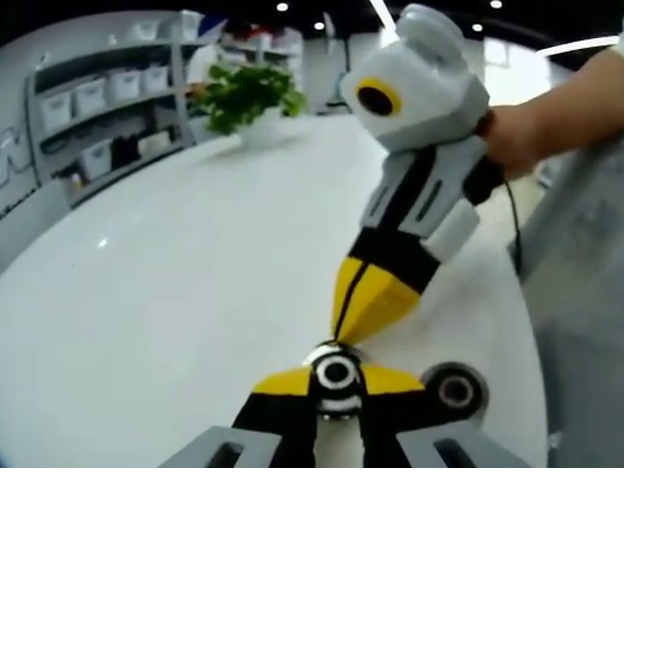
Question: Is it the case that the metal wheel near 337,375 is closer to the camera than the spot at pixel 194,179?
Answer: yes

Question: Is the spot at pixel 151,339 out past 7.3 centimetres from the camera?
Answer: yes

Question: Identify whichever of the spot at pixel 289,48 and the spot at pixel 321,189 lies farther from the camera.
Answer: The spot at pixel 289,48, I'd say.

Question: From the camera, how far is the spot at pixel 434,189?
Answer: It's roughly 11.9 centimetres from the lens.

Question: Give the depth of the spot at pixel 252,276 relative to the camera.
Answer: The spot at pixel 252,276 sits about 22.5 centimetres away.

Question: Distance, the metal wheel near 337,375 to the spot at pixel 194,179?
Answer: Roughly 57.2 centimetres in a straight line.

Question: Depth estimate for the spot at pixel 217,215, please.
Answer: Roughly 35.0 centimetres from the viewpoint.

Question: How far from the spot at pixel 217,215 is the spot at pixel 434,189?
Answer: About 30.5 centimetres apart.

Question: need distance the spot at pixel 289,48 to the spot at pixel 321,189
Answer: Looks like 424.4 centimetres.

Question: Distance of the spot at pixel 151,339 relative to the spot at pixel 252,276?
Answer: roughly 10.9 centimetres

